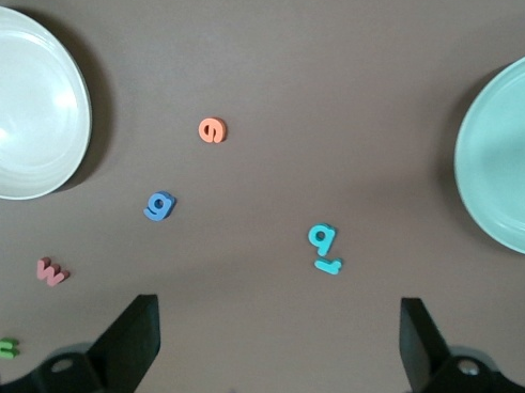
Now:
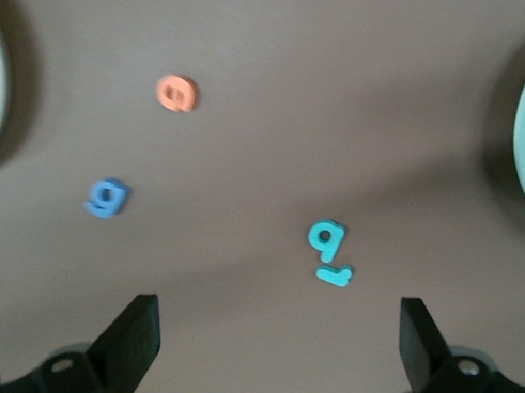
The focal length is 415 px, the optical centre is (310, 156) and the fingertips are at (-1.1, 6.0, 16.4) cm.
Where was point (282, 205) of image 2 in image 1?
[289, 212]
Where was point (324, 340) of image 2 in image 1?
[321, 316]
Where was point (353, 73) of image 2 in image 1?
[341, 113]
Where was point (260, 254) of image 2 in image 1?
[272, 249]
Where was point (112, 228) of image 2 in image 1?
[163, 228]
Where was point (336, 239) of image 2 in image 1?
[329, 238]
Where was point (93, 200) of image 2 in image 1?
[150, 207]
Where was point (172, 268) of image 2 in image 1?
[206, 260]
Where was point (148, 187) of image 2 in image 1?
[189, 198]
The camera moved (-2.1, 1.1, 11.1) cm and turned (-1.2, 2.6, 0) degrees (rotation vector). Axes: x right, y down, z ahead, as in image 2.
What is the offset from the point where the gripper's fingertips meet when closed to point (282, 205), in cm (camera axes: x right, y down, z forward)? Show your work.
Match in image 1: (289, 212)
Lens distortion: small, but the shift is too small to rely on once the turn is undone
Estimated depth ≈ 32.5 cm
Right of the camera = (x - centre x) * depth / focal length = (282 - 310) * 32.5 / 415 = -2.2 cm
Down from the camera = (y - centre y) * depth / focal length = (205 - 156) * 32.5 / 415 = 3.8 cm
Offset = (right, down, depth) - fingertips = (-2.2, 3.8, 32.5) - (-1.1, 6.0, 16.4) = (-1.1, -2.2, 16.1) cm
Would the fingertips close on that exact spot? no
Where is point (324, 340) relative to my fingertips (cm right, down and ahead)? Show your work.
Match in image 1: (321, 316)
Lens distortion: small
Without the rotation = (321, 316) rotated by (1.2, -2.6, 0) degrees = (302, 306)
Parallax in y = 306 - 340 = -34 px
Pixels from centre = 306 - 156 = 150 px
Depth = (focal length * move down - pixels from centre * move ahead) / parallax = (415 * 1.1 - 150 * 11.1) / (-34) = (456.5 - 1665) / (-34) = -1208.5 / (-34) = 35.5 cm
Right of the camera = (x - centre x) * depth / focal length = (324 - 310) * 35.5 / 415 = 1.2 cm
Down from the camera = (y - centre y) * depth / focal length = (340 - 156) * 35.5 / 415 = 15.7 cm
Offset = (right, down, depth) - fingertips = (1.2, 15.7, 35.5) - (-1.1, 6.0, 16.4) = (2.3, 9.7, 19.1) cm
Would the fingertips close on that exact spot? no
